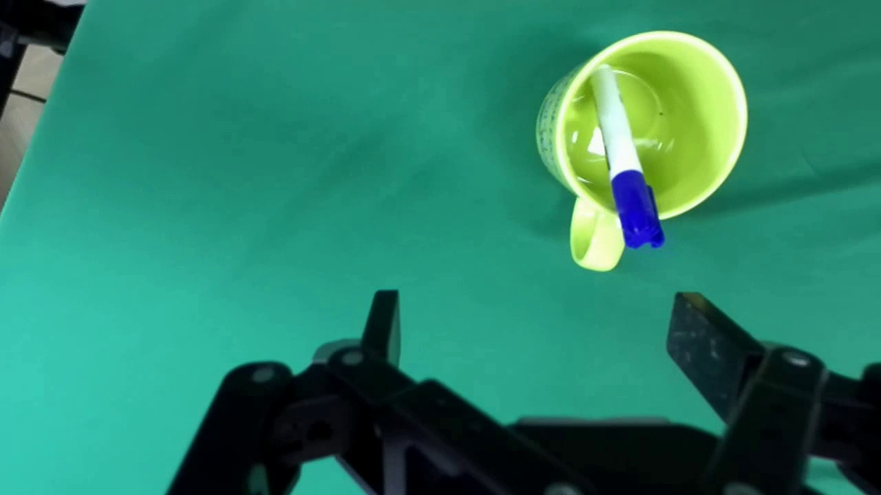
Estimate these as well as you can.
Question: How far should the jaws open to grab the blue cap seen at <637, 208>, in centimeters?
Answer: Around 1.6 centimeters

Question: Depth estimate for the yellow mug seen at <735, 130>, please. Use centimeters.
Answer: Around 23.4 centimeters

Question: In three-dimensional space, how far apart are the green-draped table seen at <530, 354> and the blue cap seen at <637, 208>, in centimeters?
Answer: Around 17.1 centimeters

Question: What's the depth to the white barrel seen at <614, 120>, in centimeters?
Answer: Around 26.7 centimeters

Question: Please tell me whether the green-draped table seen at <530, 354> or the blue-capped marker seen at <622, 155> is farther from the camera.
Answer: The green-draped table

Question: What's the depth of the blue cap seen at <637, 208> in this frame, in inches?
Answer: Around 9.0 inches

